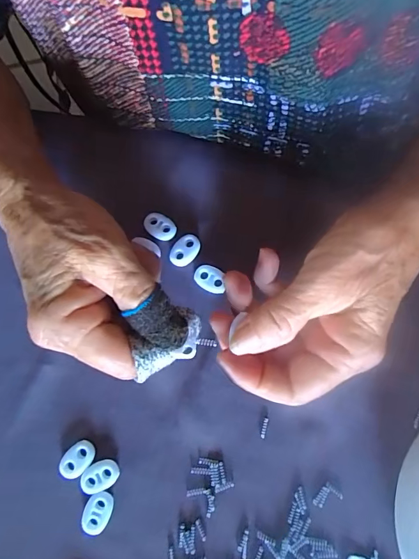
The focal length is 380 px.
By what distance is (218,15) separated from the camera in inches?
6.99

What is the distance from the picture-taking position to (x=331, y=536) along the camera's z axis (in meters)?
0.219

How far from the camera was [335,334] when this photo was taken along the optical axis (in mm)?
185

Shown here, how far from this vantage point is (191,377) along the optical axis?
237mm

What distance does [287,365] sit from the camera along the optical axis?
0.201 m

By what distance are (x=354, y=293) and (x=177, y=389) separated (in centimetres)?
12.2

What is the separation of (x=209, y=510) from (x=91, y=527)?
6.7cm

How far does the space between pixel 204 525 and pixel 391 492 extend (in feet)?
0.359

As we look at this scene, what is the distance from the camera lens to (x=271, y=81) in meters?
0.204

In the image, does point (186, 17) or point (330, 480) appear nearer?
point (186, 17)

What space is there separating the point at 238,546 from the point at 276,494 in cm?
3.5

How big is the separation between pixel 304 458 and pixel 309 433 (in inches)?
0.57

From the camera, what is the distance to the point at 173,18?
18.2cm

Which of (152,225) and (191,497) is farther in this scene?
(152,225)

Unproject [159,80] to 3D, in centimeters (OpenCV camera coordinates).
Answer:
(-2.9, -11.3, 21.8)

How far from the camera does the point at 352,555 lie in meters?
0.216

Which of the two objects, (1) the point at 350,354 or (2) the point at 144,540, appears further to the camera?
(2) the point at 144,540

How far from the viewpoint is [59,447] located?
0.233m

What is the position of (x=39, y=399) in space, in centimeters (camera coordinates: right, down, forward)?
(-10.4, 7.3, 23.5)

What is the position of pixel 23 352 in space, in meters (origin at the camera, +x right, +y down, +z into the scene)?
(-0.116, 0.046, 0.241)

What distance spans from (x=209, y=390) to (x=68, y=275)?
0.112m
